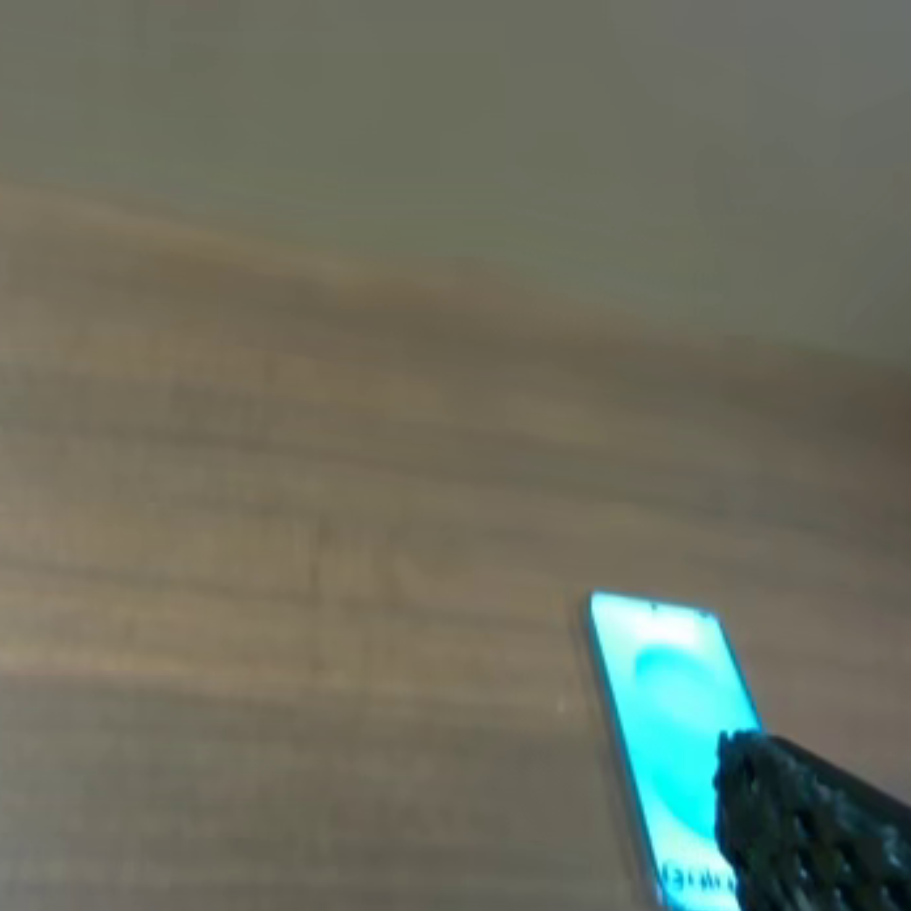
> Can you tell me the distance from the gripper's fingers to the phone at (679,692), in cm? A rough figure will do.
32
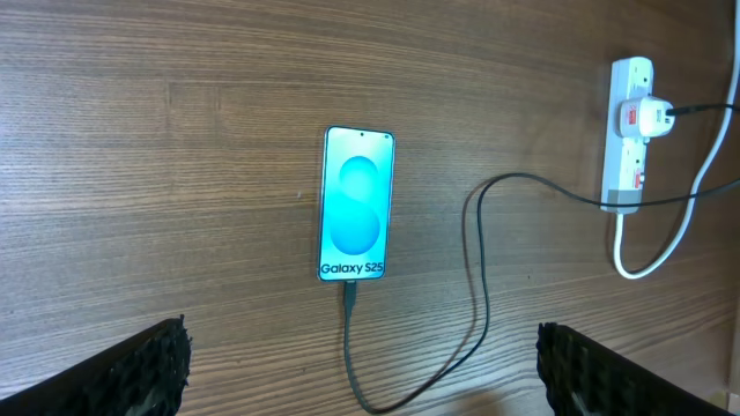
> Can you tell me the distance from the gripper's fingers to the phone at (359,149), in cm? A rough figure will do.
28
